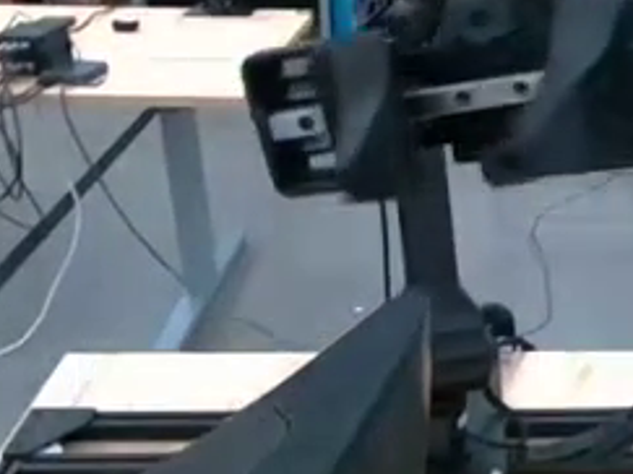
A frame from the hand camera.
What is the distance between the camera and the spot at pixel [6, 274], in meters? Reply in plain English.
In camera coordinates, the spot at pixel [6, 274] has a depth of 2.851 m.
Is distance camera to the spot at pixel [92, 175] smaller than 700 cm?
yes
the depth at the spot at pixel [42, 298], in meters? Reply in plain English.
The camera is separated from the spot at pixel [42, 298] by 2.714 m.
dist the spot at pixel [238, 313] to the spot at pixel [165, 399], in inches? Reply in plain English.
A string stretched from the spot at pixel [238, 313] to the spot at pixel [165, 399] would measure 65.8 in.
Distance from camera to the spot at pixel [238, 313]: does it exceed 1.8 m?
yes
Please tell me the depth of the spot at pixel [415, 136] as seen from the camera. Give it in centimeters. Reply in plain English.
Along the camera's viewing axis, the spot at pixel [415, 136] is 30.1 cm out.
